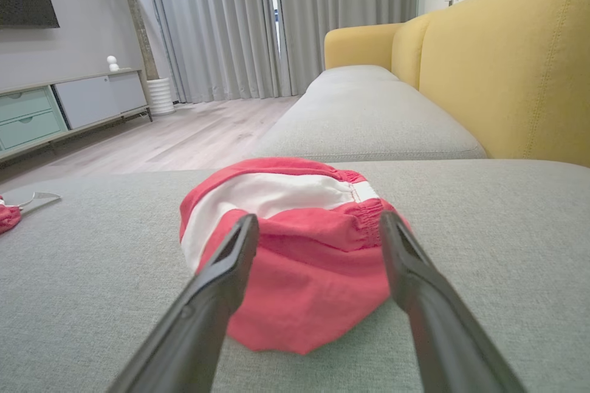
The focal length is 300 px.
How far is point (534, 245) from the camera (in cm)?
26.5
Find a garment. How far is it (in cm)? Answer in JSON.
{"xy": [318, 287], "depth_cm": 17.6}
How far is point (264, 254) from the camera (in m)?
0.176
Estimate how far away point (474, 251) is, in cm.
26.2
